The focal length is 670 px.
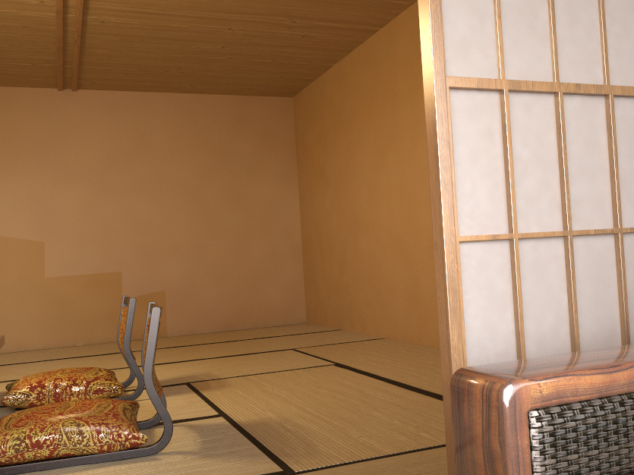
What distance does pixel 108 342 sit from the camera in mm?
6663

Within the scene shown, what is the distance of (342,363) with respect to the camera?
14.4 ft

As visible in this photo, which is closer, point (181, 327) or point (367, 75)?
point (367, 75)

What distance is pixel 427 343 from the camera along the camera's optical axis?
16.1 ft

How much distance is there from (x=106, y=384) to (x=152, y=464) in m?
1.22

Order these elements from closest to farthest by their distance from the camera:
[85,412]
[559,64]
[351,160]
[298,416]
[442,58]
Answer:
[442,58]
[85,412]
[298,416]
[559,64]
[351,160]

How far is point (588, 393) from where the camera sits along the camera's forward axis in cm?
81

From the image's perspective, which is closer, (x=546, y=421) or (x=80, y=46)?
(x=546, y=421)

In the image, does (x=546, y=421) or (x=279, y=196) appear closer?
(x=546, y=421)

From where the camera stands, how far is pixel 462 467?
85 cm

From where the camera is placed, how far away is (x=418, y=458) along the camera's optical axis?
222 centimetres

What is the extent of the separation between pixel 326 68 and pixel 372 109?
3.45ft

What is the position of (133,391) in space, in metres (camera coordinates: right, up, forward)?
(-1.04, -0.88, 3.84)

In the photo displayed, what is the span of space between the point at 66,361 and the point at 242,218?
246 centimetres

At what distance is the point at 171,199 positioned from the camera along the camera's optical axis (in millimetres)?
6954

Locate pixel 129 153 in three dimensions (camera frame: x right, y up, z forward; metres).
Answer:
(-1.88, 0.84, 6.83)

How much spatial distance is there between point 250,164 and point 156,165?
985 millimetres

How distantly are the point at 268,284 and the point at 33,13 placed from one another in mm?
3568

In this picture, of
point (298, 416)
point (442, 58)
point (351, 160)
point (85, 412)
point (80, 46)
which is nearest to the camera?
point (442, 58)

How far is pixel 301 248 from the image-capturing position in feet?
24.3

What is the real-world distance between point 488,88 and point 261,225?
6060mm

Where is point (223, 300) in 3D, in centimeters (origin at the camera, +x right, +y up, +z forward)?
(-98, -66, 708)

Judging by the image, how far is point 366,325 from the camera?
19.4 ft
